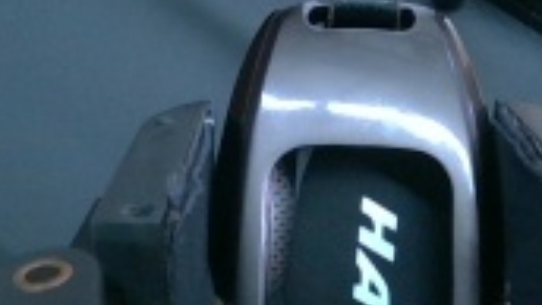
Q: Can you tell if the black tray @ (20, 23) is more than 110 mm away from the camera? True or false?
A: true
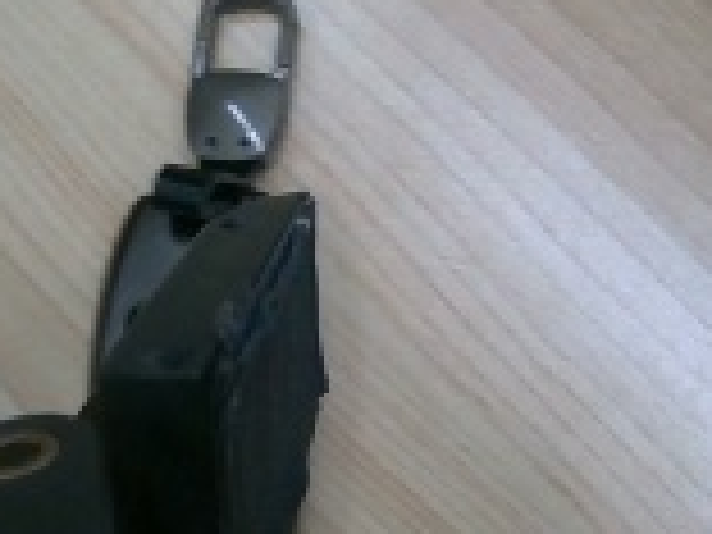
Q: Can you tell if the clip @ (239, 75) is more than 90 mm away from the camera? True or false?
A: true
